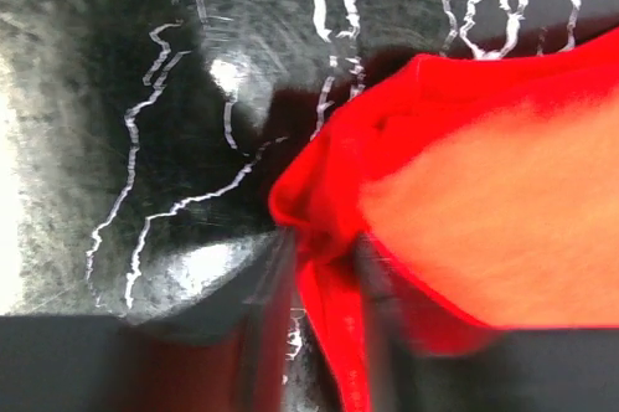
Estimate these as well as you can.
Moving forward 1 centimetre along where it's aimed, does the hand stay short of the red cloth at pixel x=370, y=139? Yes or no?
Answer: Yes.
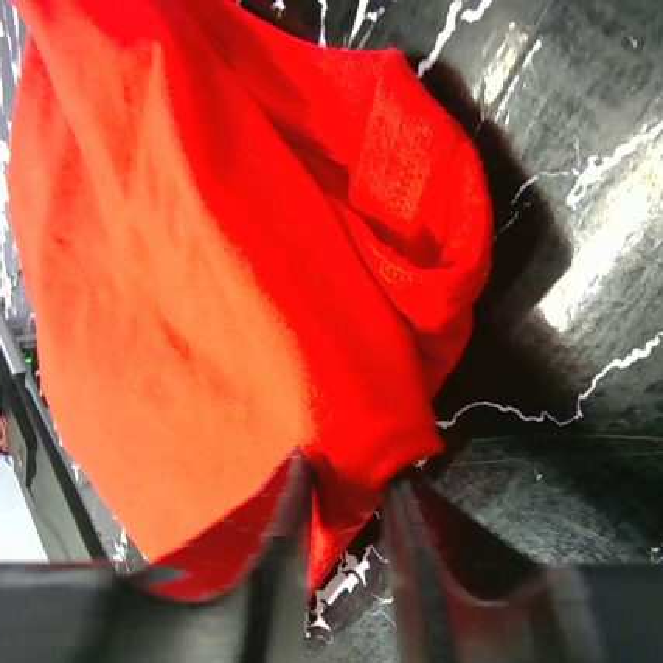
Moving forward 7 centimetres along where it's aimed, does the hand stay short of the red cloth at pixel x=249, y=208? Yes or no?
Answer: No.
